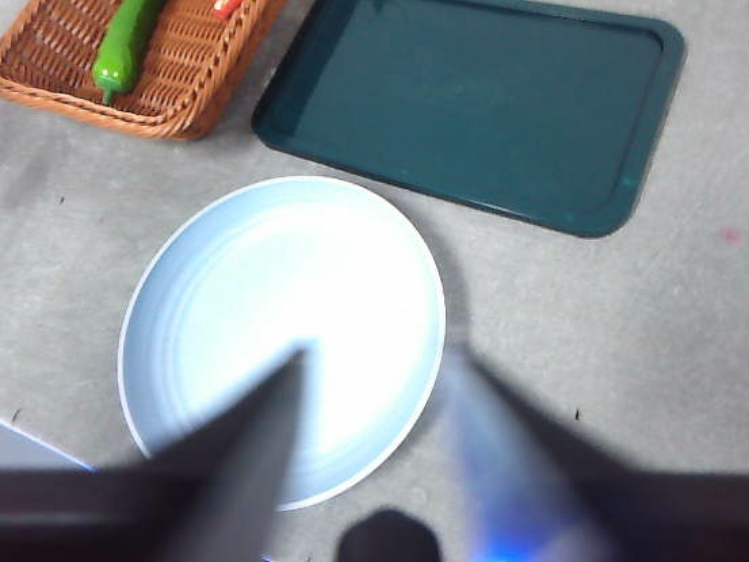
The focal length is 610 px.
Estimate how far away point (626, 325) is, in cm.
33.5
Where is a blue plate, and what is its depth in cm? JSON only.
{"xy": [262, 279], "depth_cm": 39.5}
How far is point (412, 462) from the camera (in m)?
0.33
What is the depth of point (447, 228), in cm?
38.1
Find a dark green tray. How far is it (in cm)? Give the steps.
Location: (477, 95)
Edges: (293, 37), (659, 139)
Size in the image = sqrt((659 - 293)^2 + (139 - 37)^2) = 380 px
True size: about 27.1 cm
Depth = focal length * true size / size in the image = 610 * 27.1 / 380 = 43.5 cm
